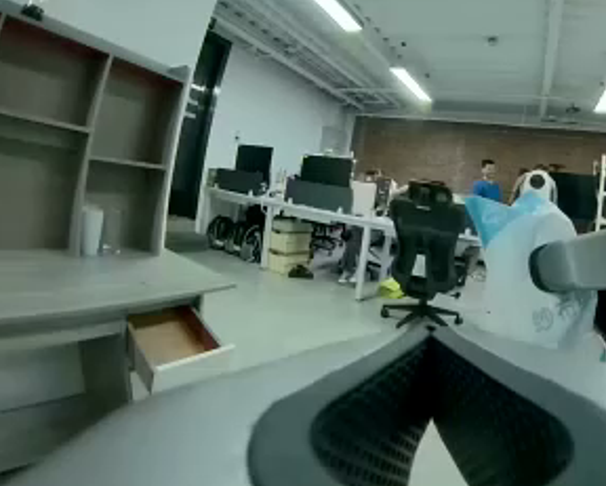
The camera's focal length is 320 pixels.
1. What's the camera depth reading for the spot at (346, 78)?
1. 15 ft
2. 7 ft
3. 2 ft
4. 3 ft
1
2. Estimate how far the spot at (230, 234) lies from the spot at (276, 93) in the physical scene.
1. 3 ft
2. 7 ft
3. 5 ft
2
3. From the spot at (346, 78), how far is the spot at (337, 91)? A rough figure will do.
1 ft
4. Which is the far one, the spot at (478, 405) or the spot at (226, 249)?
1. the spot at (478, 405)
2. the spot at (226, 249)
2
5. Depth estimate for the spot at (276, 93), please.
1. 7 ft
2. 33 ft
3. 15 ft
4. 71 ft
3
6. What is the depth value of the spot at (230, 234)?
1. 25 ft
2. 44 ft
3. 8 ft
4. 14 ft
4
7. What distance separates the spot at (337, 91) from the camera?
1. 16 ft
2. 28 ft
1
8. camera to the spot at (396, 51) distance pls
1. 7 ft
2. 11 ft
2
